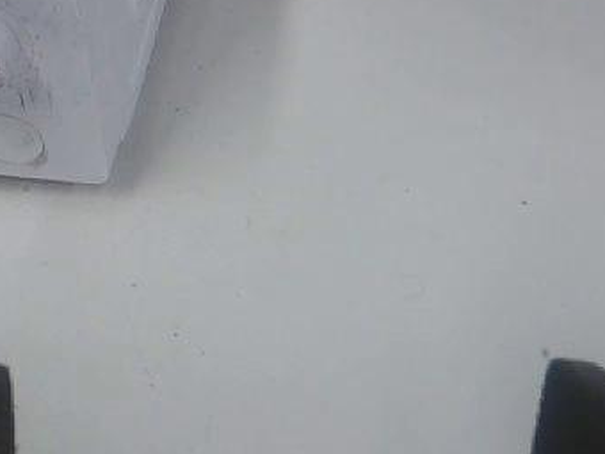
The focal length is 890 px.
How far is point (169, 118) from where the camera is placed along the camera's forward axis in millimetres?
502

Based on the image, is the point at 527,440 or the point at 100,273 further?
the point at 100,273

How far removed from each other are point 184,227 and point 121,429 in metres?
0.11

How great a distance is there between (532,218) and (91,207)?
0.23 m

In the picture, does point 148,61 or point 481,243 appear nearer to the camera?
point 481,243

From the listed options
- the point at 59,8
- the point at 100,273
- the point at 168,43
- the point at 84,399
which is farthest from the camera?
the point at 168,43

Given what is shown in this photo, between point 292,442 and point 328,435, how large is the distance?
0.052 feet

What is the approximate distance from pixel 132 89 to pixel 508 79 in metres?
0.23

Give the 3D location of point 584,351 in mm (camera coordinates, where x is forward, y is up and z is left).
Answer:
(426, -58, -132)

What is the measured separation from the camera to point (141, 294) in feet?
1.41

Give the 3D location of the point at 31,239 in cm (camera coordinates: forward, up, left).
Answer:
(44.6, -0.6, 13.7)

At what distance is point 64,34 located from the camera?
1.207 ft

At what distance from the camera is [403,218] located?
18.43 inches

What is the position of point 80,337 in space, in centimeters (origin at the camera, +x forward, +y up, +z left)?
(41.3, -5.1, 10.3)

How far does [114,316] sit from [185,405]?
58mm

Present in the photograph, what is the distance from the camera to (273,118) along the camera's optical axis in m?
0.51

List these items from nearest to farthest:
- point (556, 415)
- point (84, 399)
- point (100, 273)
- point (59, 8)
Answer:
point (556, 415) → point (59, 8) → point (84, 399) → point (100, 273)

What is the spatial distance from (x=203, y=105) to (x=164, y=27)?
7.3 cm

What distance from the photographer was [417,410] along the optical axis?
0.40m

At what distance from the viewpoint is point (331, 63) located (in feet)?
1.77

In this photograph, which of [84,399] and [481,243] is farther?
[481,243]

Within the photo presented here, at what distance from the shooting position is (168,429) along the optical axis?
1.274 ft

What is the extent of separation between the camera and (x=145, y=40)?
1.595 ft
